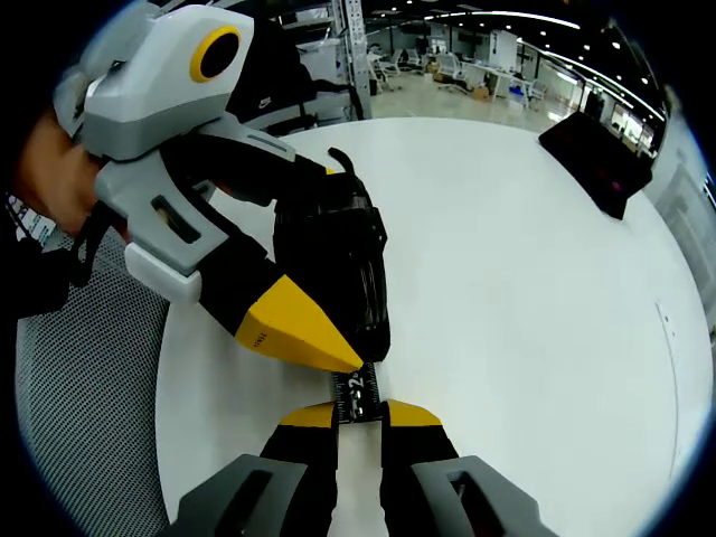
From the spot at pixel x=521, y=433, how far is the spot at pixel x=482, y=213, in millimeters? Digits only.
191
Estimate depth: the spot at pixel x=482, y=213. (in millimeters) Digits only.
199
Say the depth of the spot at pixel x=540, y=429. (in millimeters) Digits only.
100
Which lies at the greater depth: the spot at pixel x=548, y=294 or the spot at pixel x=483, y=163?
spot at pixel x=483, y=163
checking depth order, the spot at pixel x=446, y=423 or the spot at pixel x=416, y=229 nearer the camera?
spot at pixel x=446, y=423
